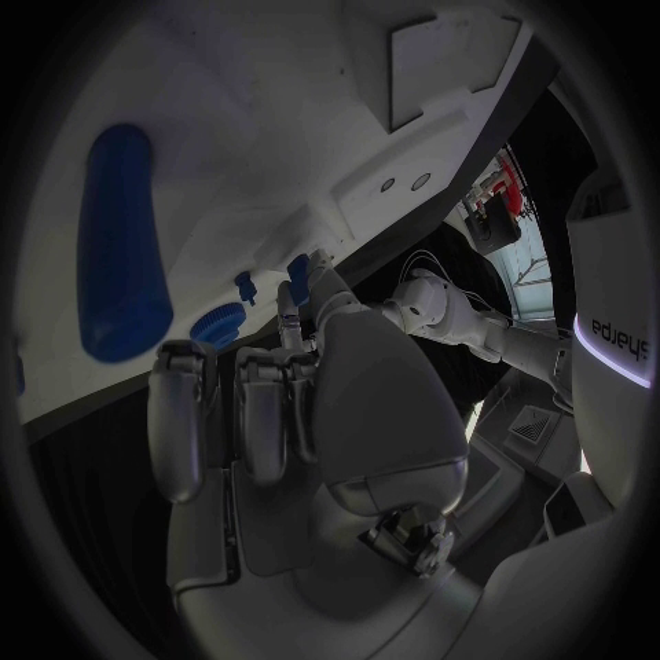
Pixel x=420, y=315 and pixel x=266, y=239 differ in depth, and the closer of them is pixel x=266, y=239.
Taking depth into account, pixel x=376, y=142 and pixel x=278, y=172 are 6.1 cm apart.
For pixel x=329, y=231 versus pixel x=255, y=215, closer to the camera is pixel x=255, y=215.
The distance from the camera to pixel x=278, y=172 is 7.4 cm.
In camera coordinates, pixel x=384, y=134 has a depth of 8.0 cm.
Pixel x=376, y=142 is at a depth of 8.5 cm.
